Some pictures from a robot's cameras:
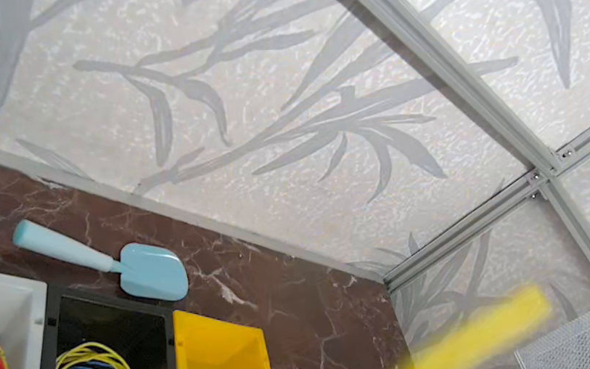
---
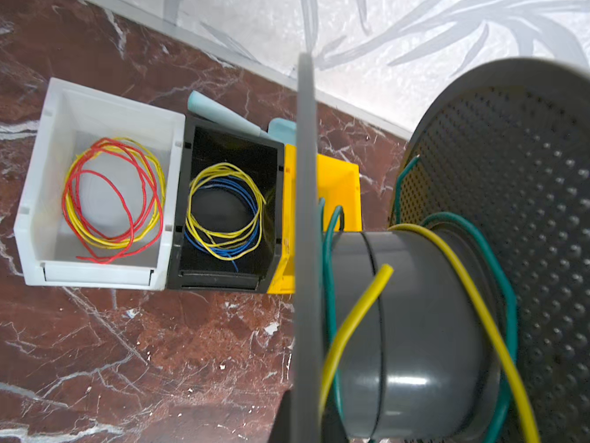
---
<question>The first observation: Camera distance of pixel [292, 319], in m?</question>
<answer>The depth is 0.740 meters.</answer>
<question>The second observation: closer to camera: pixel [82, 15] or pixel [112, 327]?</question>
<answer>Pixel [112, 327], it seems.</answer>
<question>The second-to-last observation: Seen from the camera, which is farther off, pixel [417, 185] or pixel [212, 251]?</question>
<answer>My answer is pixel [417, 185].</answer>
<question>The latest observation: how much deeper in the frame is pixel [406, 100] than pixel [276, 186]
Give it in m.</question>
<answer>It's 0.209 meters deeper.</answer>
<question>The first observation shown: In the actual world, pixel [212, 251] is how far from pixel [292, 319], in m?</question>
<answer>That's roughly 0.158 meters.</answer>
